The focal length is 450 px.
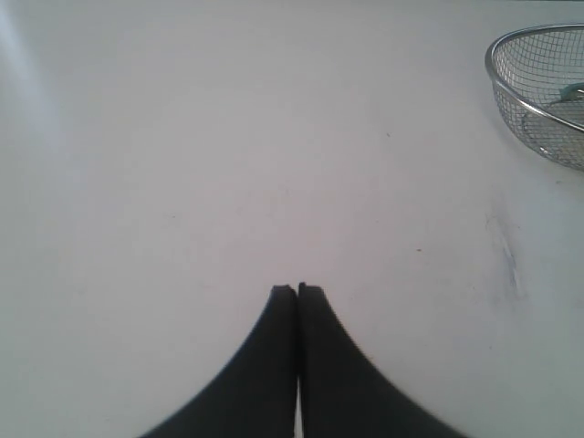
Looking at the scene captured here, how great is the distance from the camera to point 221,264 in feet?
0.980

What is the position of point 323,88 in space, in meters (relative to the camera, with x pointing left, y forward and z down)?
(-0.034, 0.471, -0.116)

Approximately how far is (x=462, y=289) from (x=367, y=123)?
0.190m

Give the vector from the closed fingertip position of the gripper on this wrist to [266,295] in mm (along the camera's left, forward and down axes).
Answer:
(17, 163, 29)

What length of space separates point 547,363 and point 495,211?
0.120m

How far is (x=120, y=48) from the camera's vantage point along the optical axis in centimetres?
52.7

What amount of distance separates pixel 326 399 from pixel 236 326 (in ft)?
0.676

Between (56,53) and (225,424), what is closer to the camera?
(225,424)

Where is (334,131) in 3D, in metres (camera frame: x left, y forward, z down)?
(-0.040, 0.414, -0.062)

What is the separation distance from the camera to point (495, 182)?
36.6cm

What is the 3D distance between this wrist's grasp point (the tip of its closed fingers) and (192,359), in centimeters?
15.3

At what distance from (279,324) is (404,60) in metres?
0.483

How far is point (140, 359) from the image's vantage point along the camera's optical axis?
249mm

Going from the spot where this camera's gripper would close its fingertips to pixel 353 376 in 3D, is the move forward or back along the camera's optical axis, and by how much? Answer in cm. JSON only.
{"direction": "back", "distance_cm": 4.4}

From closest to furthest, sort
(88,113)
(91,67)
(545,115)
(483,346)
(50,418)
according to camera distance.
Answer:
1. (50,418)
2. (483,346)
3. (545,115)
4. (88,113)
5. (91,67)

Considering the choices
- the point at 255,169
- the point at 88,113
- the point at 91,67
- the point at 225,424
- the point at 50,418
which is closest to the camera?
the point at 225,424

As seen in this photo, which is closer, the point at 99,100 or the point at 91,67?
the point at 99,100

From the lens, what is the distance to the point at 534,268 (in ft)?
1.002

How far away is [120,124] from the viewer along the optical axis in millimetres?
414

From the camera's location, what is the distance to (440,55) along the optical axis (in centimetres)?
52.9

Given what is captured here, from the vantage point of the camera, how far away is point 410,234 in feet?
1.062

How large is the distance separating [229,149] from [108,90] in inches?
6.31

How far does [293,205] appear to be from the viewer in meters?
0.342

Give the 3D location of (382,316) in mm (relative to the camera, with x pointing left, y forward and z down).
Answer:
(-56, 275, 72)

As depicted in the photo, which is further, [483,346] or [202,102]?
[202,102]

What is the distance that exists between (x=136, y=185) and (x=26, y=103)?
0.570 feet

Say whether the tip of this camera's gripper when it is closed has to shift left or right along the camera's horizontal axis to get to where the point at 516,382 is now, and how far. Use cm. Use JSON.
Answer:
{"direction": "right", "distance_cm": 12.1}
